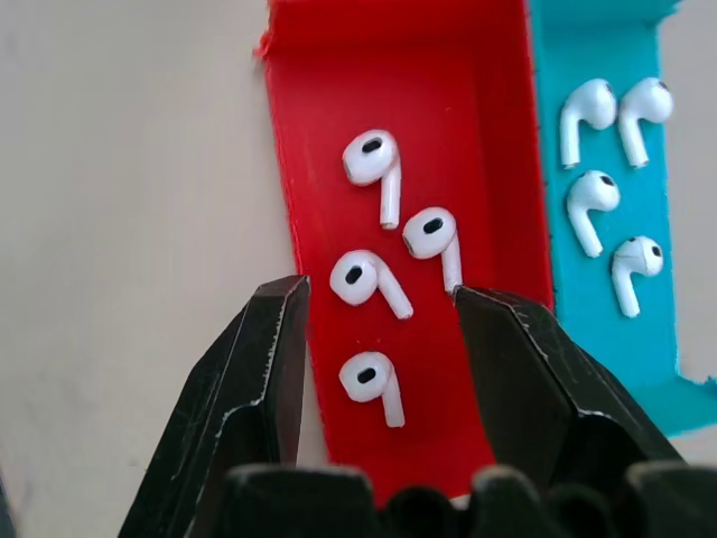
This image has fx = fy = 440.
> Checking: how far is the blue tray at column 661, row 371 from my camera right now?
approx. 17.4 cm
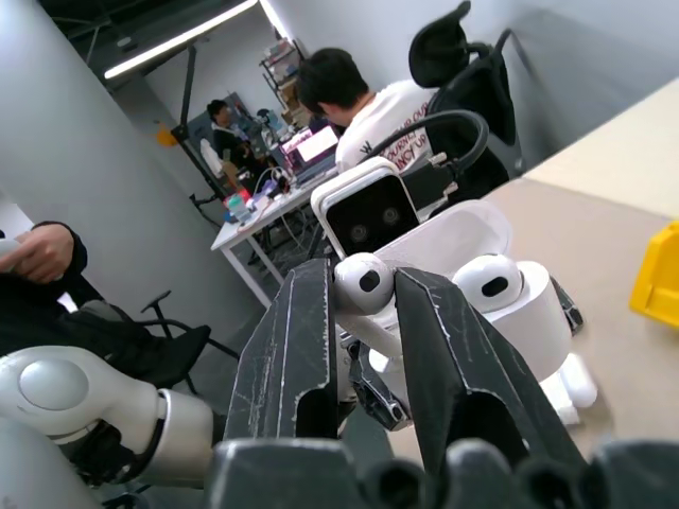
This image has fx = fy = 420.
> Checking: how far is the earbud at column 363, row 284 from my camera right now?
approx. 9.8 cm
